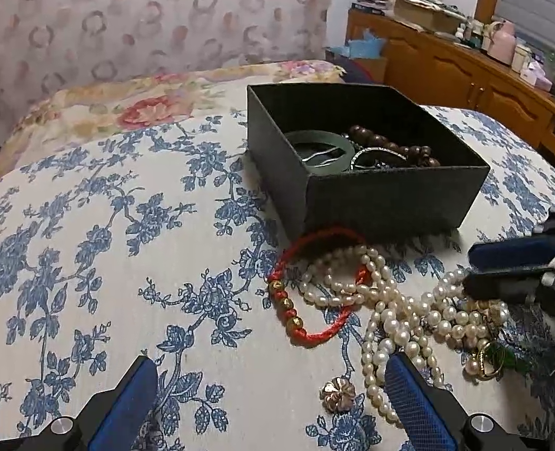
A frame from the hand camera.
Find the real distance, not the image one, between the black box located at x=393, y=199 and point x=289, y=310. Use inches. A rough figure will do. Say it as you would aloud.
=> Three inches
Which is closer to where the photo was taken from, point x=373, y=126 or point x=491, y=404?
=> Point x=491, y=404
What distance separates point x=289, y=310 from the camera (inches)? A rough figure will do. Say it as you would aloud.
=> Six inches
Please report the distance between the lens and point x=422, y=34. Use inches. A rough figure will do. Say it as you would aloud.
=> Fifty-five inches
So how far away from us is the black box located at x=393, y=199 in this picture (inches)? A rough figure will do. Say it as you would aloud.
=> Seven inches
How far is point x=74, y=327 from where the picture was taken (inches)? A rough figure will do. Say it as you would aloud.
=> Six inches
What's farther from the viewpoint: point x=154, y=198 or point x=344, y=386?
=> Point x=154, y=198
